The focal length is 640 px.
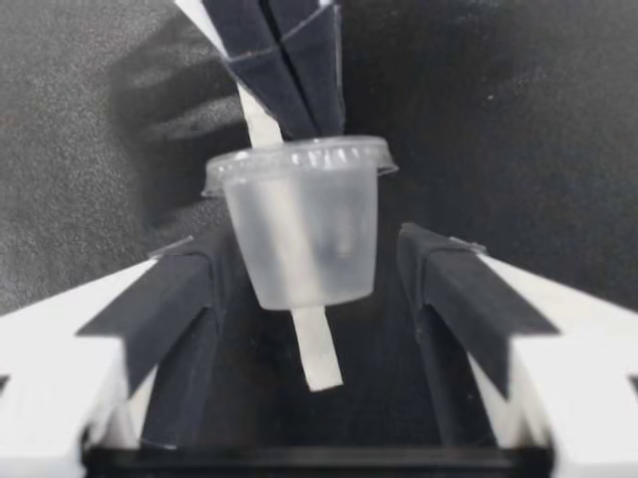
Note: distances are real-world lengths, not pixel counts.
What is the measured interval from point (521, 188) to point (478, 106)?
0.03 meters

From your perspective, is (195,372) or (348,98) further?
(348,98)

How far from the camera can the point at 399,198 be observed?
16.6 cm

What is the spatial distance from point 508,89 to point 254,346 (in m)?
0.09

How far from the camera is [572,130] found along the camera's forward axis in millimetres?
160

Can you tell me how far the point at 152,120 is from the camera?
18.7 cm

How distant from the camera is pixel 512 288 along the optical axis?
0.274 ft

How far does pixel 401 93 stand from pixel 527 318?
0.371 feet

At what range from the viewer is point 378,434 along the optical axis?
0.491 feet

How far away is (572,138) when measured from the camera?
15.9 cm

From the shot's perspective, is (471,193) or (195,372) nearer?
(195,372)

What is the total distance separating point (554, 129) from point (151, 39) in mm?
121

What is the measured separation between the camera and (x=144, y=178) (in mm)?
183

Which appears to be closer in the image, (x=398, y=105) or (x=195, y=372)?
(x=195, y=372)

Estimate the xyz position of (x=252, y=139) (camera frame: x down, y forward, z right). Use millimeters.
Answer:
(-30, 179, -18)

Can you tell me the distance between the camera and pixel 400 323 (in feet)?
0.51

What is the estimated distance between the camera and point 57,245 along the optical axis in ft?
0.60

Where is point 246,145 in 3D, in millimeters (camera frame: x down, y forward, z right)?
(-29, 178, -19)

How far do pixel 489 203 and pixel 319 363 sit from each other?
0.192 feet

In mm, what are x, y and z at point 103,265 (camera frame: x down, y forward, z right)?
(5, 178, -60)

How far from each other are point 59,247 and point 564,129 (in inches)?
5.59
